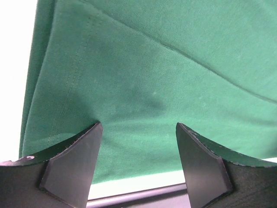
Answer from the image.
Prompt: Could you tell me how far to the left or right the cloth @ (143, 86) is from the fingers (millimeters)? Number only. Use signs: + is left.
Response: -6

